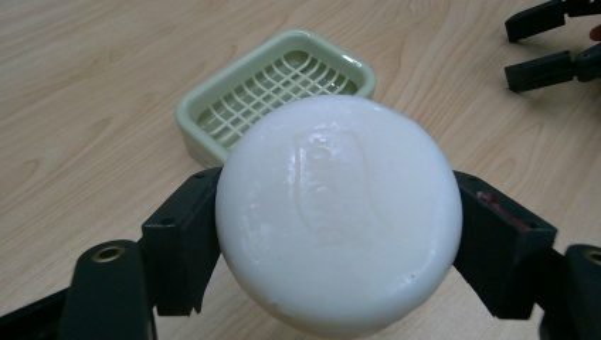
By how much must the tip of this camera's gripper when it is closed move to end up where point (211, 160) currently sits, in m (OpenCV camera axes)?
(-0.061, -0.012, 0.066)

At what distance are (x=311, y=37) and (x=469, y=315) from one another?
0.203 m

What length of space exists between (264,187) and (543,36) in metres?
0.351

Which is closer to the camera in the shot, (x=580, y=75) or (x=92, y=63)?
(x=580, y=75)

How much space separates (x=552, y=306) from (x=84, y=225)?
21.2 centimetres

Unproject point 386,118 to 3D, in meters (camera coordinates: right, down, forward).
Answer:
(0.024, -0.014, 0.083)

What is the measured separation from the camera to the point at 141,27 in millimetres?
271

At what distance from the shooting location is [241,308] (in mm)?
160

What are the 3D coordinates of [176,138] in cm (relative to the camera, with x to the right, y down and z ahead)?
(-8.5, -2.2, 21.3)

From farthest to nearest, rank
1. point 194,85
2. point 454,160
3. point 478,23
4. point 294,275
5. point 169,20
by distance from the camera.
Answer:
point 478,23
point 169,20
point 194,85
point 454,160
point 294,275

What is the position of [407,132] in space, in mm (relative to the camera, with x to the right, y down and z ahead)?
(29, -10, 82)

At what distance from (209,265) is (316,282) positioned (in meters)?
0.030

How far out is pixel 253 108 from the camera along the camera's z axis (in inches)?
8.21

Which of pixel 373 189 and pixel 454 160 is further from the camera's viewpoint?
pixel 454 160

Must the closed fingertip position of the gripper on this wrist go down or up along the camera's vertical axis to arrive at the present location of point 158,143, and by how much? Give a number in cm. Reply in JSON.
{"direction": "up", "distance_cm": 2.4}

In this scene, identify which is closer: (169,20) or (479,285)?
(479,285)

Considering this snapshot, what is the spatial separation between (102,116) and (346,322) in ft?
0.744

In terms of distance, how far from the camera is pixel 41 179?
192mm

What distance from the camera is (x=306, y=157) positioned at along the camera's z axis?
0.254 feet

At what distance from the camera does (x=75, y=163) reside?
199 mm

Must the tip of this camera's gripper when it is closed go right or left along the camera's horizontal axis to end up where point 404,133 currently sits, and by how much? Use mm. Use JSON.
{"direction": "right", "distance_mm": 17}

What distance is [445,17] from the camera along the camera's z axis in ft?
0.985

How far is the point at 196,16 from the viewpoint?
283 mm

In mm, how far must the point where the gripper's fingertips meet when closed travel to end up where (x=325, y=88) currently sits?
126

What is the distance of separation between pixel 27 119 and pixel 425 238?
269 millimetres

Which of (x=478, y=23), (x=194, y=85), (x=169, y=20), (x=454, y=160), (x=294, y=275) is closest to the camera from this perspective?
(x=294, y=275)

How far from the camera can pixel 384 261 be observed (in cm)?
6.8
